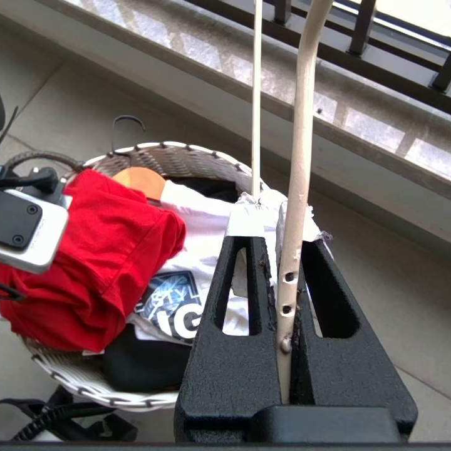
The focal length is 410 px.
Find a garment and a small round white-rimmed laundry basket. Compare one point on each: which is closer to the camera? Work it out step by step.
Garment: pixel (125, 233), depth ≈ 46.0 cm
Small round white-rimmed laundry basket: pixel (173, 158), depth ≈ 57.9 cm
Depths: 46.0 < 57.9
Answer: garment
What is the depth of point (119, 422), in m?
0.695
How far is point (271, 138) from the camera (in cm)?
77.3
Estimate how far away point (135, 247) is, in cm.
46.6
